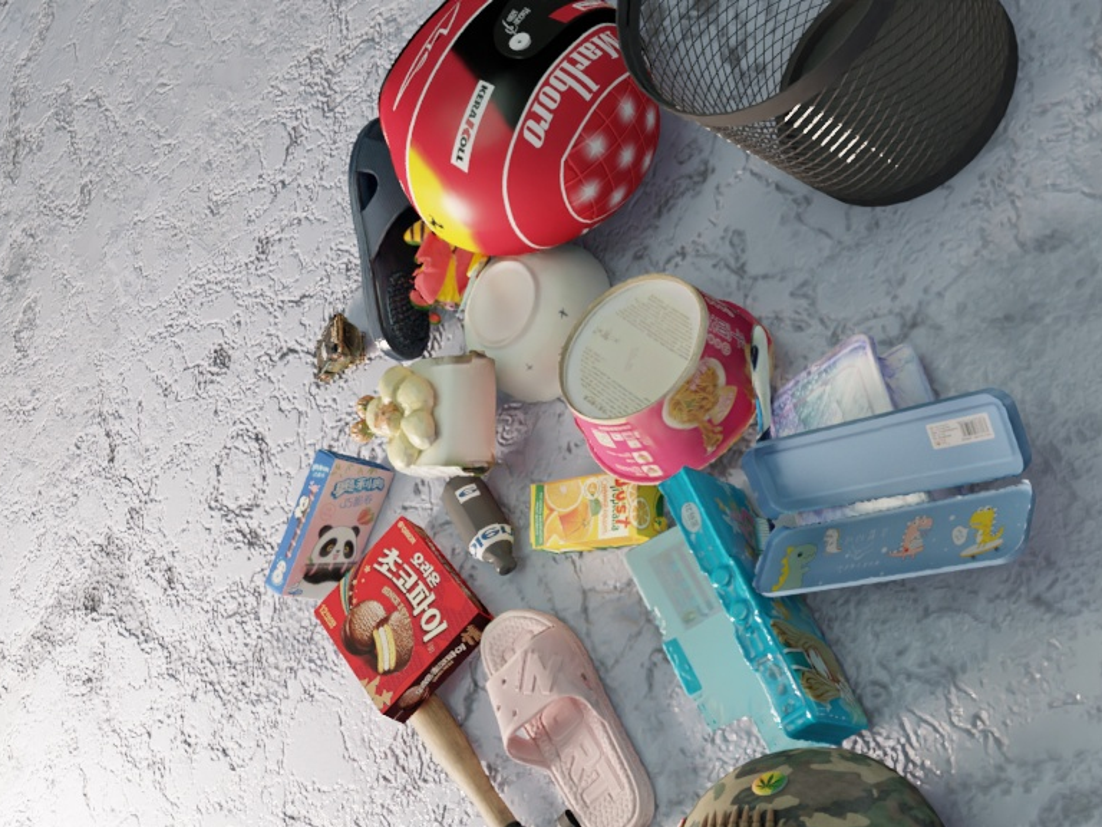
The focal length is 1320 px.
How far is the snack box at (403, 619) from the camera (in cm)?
126.6
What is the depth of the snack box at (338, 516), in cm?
134.7
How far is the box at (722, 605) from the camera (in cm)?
101.6
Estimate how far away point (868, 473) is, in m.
0.870
